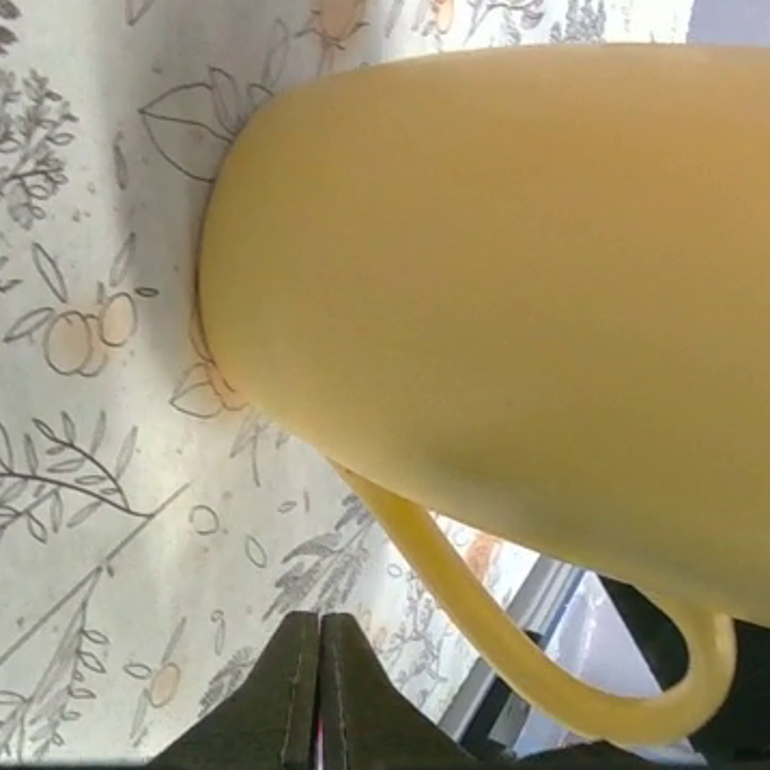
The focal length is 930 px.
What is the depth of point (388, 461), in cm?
14.6
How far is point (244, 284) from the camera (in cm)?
14.5
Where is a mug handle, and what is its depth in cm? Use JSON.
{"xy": [633, 721], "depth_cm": 16.6}
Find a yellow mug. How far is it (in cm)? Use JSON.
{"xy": [577, 259], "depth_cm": 11.5}
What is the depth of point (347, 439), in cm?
15.0
